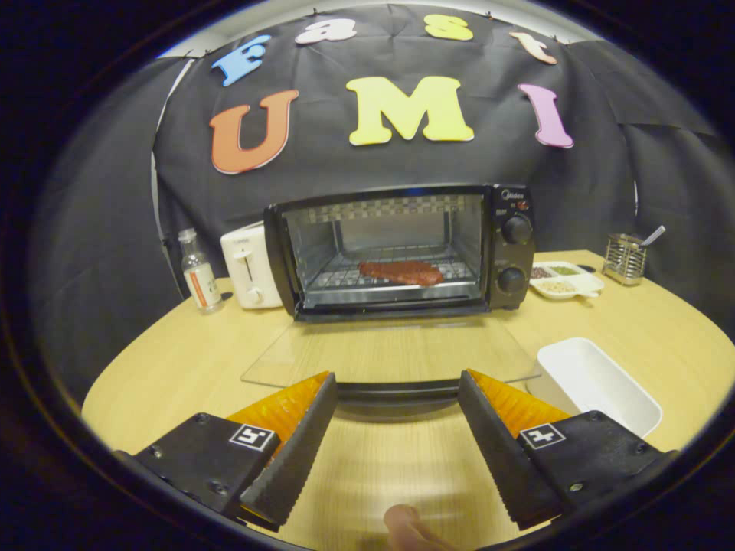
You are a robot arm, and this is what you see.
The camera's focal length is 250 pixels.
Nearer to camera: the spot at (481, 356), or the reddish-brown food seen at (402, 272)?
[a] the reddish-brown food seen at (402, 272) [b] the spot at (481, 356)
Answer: b
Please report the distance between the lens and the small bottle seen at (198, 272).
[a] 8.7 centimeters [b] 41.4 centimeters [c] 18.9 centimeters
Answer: b
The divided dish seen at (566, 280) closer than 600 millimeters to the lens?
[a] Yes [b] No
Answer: a
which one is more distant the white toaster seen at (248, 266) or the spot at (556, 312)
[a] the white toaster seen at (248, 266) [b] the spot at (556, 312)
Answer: a
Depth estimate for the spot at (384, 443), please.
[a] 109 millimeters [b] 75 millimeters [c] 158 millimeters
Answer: c
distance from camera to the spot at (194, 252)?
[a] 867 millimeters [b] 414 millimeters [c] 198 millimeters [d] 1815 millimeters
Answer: b
